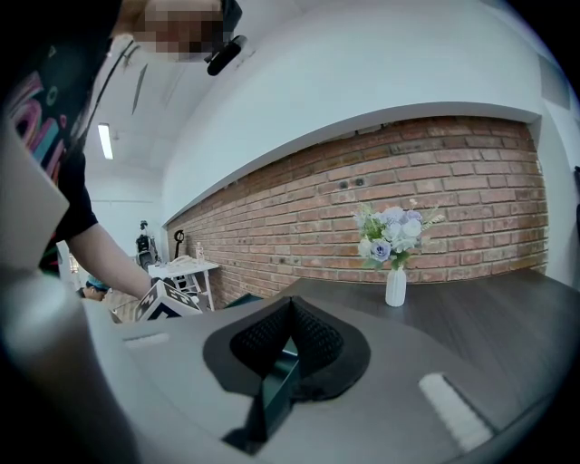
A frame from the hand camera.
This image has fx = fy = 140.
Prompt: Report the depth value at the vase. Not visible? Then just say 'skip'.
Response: 12.8 inches

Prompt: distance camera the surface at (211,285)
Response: 52.8 inches

